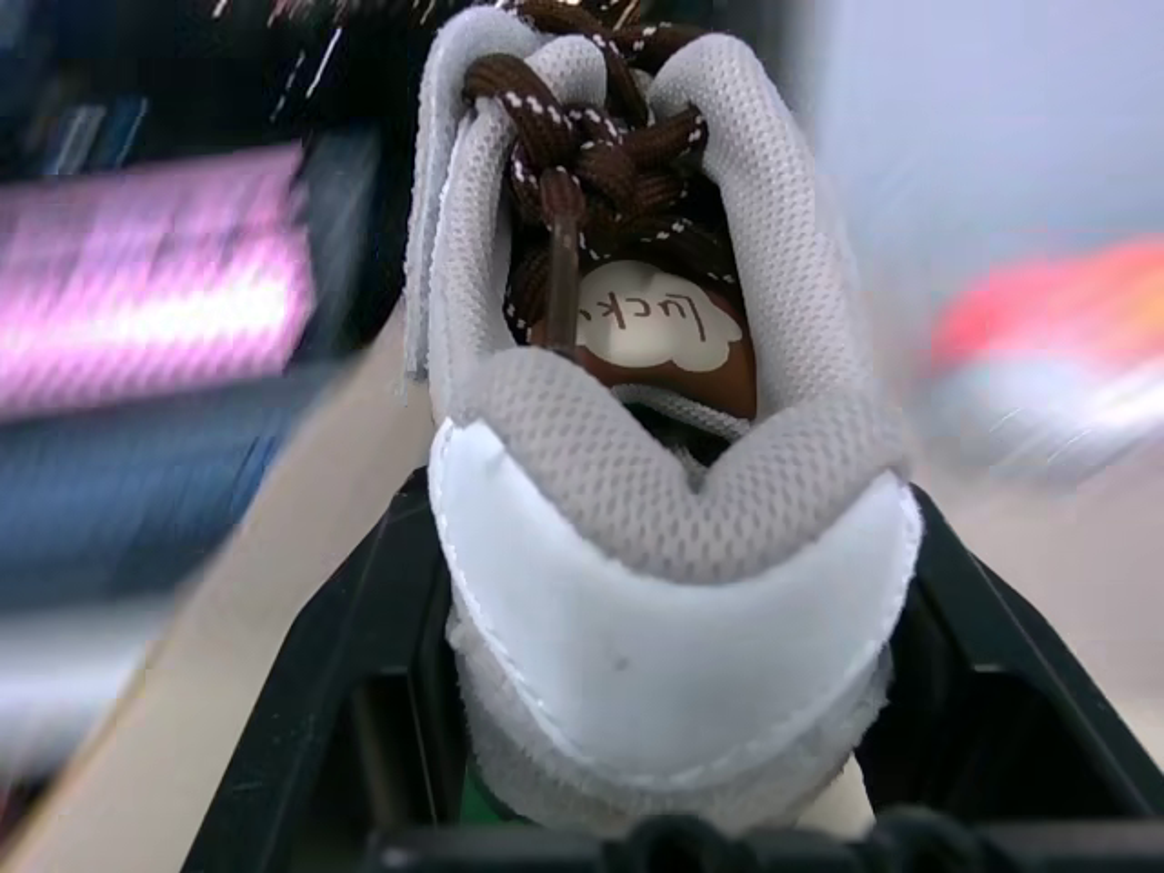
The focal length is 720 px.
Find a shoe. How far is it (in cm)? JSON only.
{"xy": [673, 619], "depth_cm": 5.5}
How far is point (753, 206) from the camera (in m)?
0.085
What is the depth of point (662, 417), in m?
0.096
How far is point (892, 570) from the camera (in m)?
0.062
